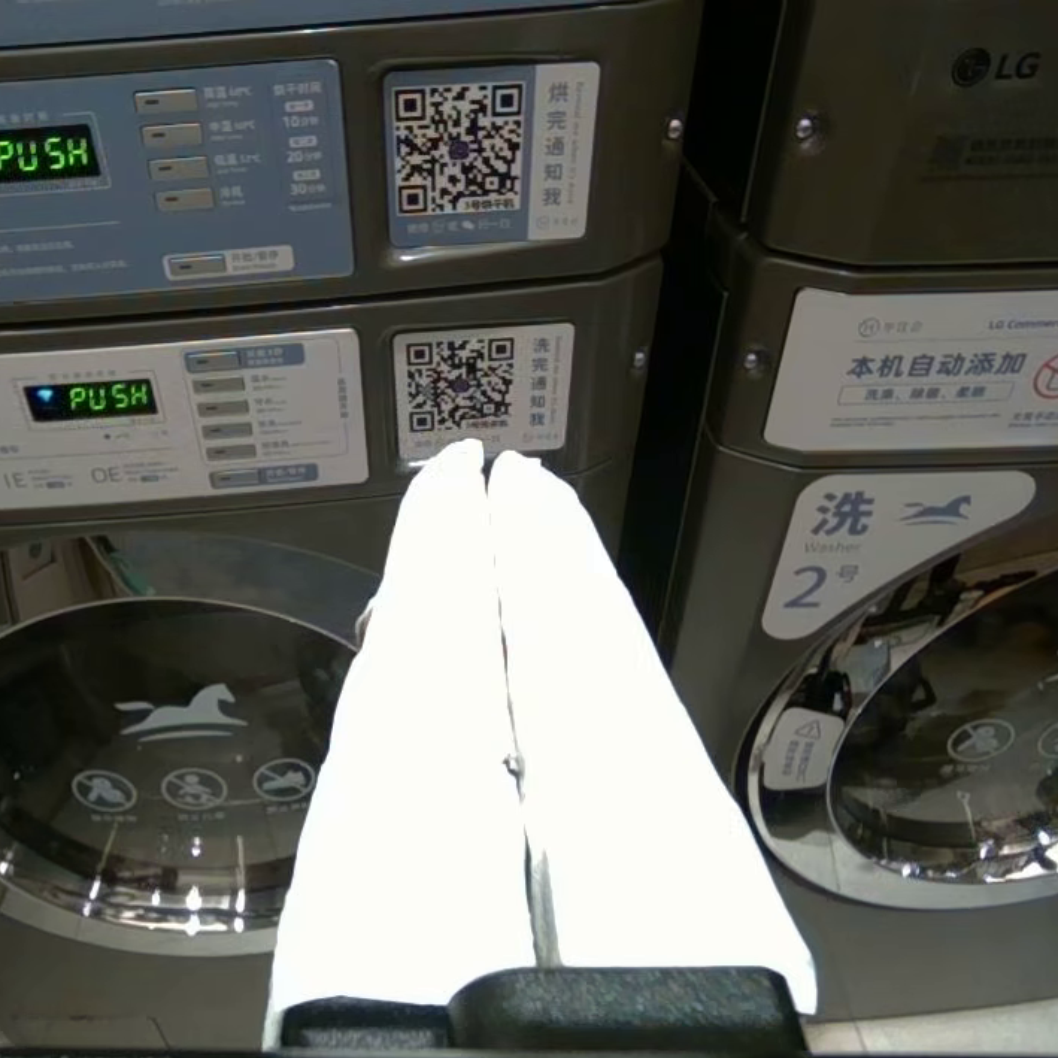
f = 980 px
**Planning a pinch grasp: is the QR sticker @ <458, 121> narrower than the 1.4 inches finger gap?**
no

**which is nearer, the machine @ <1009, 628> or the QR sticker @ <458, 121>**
the QR sticker

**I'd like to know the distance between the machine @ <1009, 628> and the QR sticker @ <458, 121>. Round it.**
23 inches

